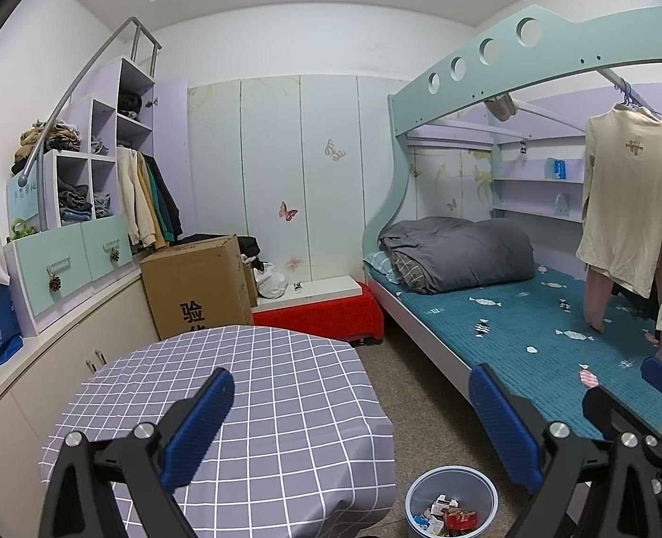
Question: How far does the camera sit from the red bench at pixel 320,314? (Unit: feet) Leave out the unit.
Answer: 5.6

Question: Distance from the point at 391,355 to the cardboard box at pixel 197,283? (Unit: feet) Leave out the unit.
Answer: 3.9

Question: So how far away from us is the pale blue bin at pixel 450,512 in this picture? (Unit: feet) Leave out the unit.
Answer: 1.8

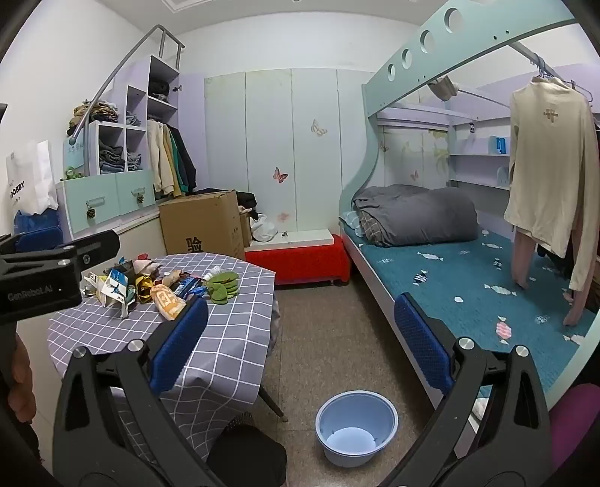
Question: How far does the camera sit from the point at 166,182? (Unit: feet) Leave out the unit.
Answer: 4.4

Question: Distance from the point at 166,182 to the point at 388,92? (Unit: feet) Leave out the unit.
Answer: 5.2

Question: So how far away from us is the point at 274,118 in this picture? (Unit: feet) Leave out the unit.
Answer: 5.8

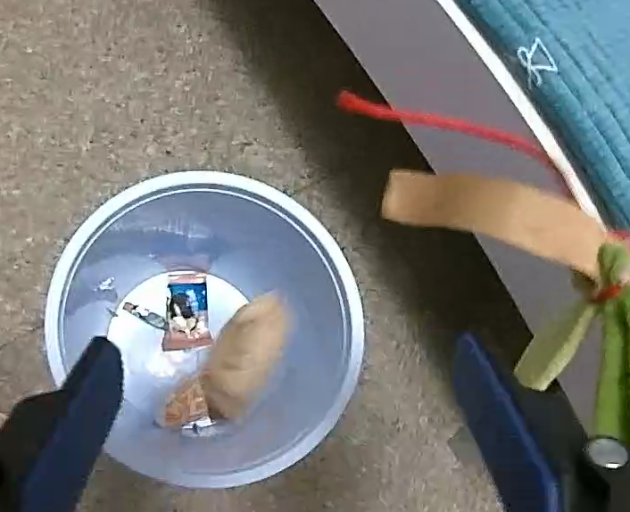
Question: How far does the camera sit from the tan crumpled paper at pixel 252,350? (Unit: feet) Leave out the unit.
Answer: 2.0

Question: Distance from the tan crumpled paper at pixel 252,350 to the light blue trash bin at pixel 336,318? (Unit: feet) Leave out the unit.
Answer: 0.5

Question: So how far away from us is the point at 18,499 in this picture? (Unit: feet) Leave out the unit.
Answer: 0.2

